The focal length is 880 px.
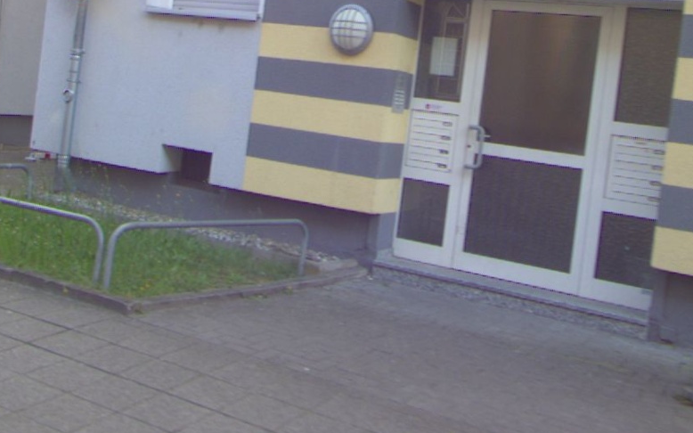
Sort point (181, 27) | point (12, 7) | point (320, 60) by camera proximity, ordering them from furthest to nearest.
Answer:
1. point (12, 7)
2. point (181, 27)
3. point (320, 60)

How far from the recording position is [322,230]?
24.3 feet

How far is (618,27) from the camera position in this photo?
653 cm

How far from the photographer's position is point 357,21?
6.88m

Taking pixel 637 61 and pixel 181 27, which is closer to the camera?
pixel 637 61

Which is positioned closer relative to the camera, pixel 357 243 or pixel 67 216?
pixel 67 216

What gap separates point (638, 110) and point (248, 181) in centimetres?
320

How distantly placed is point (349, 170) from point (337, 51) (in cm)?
94

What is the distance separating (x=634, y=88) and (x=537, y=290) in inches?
64.3

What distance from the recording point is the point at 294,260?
22.6 feet

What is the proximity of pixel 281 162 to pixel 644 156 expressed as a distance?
2.85m

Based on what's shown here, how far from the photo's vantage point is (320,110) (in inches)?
283

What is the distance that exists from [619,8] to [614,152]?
103 centimetres

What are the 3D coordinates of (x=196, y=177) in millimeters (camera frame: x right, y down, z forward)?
(-1407, -354, 8159)

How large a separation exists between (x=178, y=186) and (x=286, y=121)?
143 cm

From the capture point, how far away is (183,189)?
809 cm

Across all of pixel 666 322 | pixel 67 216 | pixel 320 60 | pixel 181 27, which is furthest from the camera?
pixel 181 27

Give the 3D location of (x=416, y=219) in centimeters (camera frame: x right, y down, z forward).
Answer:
(58, 1, 743)

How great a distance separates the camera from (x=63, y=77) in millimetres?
8490

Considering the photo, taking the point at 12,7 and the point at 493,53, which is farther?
the point at 12,7

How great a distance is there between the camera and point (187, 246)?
6.88 m

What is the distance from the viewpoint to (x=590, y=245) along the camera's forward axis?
6720 mm

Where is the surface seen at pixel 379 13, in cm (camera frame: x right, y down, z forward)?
(26, -155, 686)
